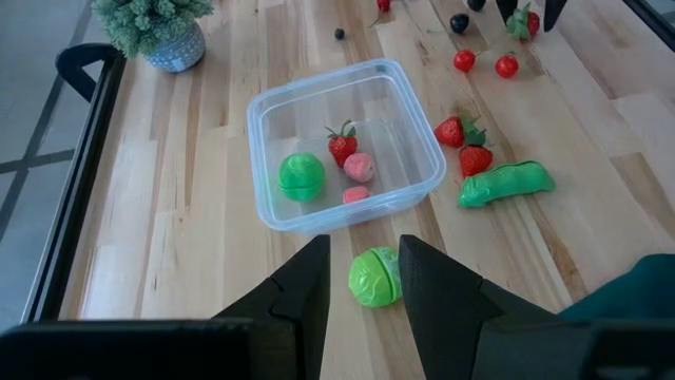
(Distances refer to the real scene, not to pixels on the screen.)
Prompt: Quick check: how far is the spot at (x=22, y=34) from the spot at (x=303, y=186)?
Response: 3660 mm.

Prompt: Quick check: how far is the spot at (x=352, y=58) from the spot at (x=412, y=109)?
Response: 191 mm.

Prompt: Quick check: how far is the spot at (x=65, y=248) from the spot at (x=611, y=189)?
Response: 590 mm.

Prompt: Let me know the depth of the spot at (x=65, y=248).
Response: 391 mm.

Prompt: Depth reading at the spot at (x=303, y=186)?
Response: 352 mm.

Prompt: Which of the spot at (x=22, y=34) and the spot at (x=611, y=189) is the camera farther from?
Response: The spot at (x=22, y=34).

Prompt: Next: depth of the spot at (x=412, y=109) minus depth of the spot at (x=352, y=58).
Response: -147 mm.

